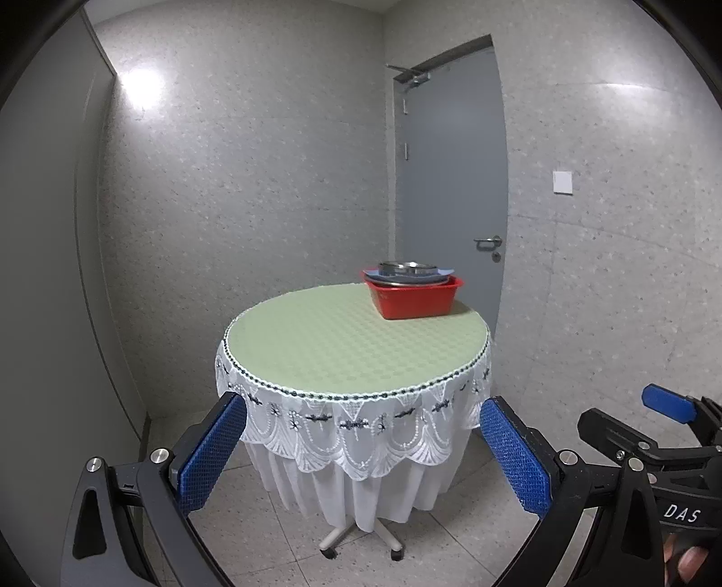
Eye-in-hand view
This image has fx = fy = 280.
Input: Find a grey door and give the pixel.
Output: (447, 181)
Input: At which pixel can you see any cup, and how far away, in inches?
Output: Not found.
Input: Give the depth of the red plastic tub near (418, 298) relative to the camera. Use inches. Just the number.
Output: 23.3
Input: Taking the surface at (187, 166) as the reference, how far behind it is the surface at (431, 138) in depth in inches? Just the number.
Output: 9.8
